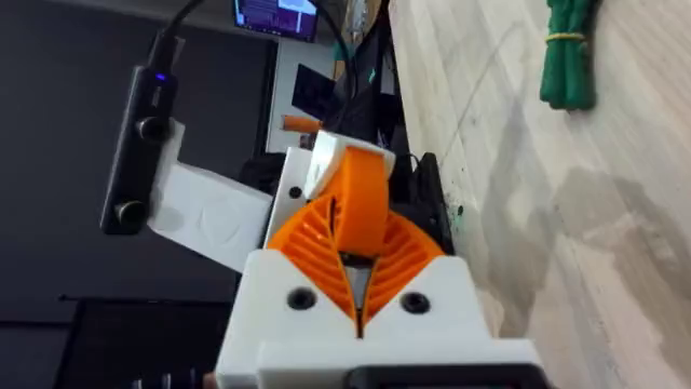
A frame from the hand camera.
Of the point at 569,54 and the spot at 236,121, which lies nearer to the camera?
The nearer one is the point at 569,54.

I need the depth offset of the spot at 306,92 relative to the spot at 614,146, please. I need it in centimeters.
The spot at 306,92 is 131 cm farther back.

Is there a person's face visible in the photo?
No, there isn't.

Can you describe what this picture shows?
A white and orange gripper with a dark camera-like device attached is next to a pale wooden surface holding a banded green bundle, with a lit screen and dark furnishings in the background.

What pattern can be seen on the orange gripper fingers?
They have a row of slanted parallel ribs with gaps between them.

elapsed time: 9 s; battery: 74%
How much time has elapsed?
The elapsed time is 9 s.

Tell me the distance between the camera and the spot at 633,229. I need it in centimeters.
It's roughly 22 cm from the lens.

Give me the range from the camera to the spot at 666,39. I need it in centimeters.
About 21 cm from the camera.

